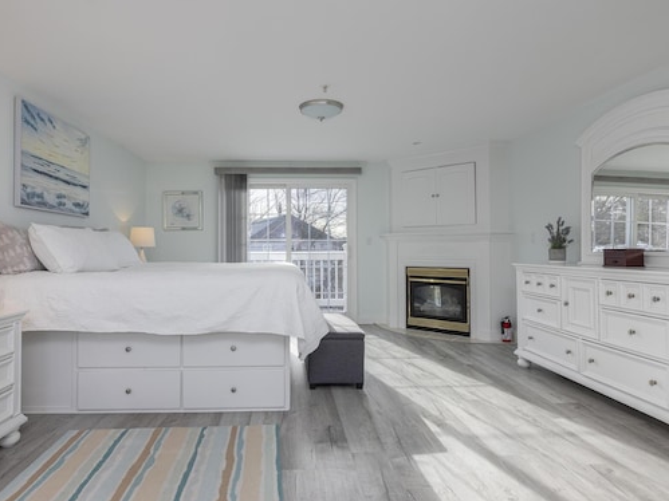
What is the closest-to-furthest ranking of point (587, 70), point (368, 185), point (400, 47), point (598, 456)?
point (598, 456) → point (400, 47) → point (587, 70) → point (368, 185)

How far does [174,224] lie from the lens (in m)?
5.29

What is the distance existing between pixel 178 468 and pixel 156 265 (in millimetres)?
2041

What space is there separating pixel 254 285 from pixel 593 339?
2.28 m

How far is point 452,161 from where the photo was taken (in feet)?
16.6

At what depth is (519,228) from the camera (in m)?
4.64

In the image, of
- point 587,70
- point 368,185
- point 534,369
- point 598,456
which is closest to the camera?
point 598,456

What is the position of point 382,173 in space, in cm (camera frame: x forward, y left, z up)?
(559, -64, 105)

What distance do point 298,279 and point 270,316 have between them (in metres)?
0.30

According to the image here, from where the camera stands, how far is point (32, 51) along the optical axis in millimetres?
2360

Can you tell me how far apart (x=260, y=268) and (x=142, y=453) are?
1410mm

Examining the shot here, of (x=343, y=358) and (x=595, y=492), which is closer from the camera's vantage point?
(x=595, y=492)

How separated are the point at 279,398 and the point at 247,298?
0.68 meters

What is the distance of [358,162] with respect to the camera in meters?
5.52

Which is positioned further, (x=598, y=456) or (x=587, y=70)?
(x=587, y=70)

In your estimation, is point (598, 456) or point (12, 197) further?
point (12, 197)

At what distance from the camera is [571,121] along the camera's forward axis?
385cm

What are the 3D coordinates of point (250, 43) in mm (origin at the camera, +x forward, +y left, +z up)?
(2389, 516, 1236)

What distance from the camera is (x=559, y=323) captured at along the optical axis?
123 inches

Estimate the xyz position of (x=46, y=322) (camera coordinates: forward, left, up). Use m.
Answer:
(2.17, 1.67, -0.41)

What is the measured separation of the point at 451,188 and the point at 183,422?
160 inches

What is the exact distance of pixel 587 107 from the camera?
365cm

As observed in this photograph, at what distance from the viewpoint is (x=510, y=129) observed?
14.1 feet
